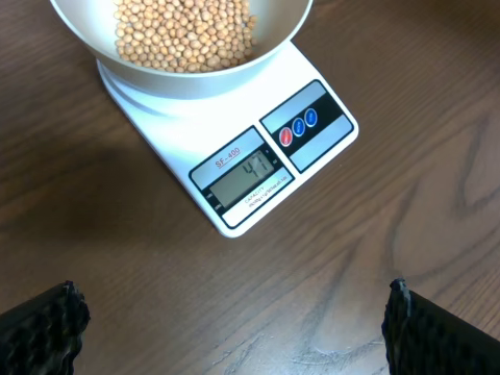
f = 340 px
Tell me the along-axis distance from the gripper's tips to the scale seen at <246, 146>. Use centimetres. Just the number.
18.6

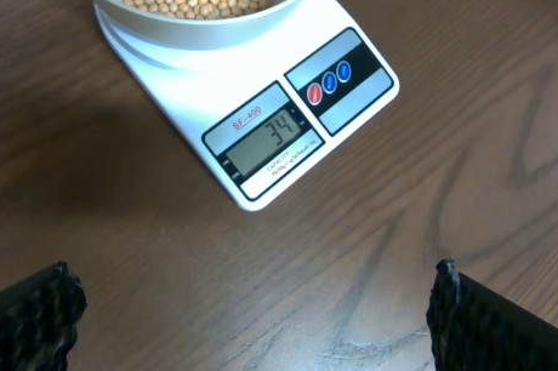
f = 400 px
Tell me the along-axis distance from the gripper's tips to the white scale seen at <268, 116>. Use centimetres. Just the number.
18.4

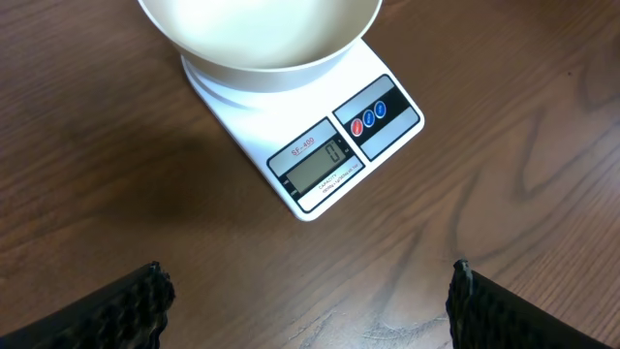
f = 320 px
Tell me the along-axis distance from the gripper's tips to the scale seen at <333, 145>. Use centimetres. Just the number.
18.6

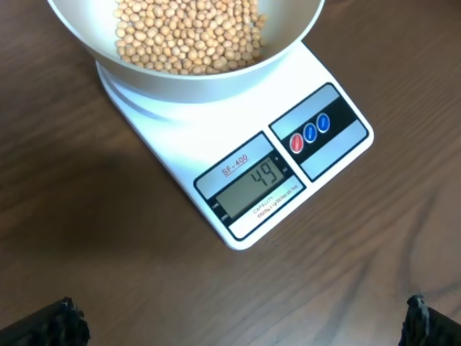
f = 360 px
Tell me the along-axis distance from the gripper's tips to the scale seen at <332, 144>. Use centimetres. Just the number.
20.6

